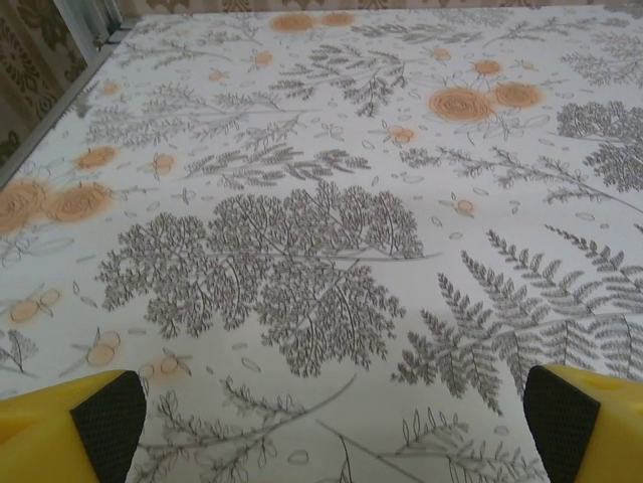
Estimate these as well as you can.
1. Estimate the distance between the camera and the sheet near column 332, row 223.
Somewhere near 0.202 metres.
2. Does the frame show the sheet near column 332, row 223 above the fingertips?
Yes.
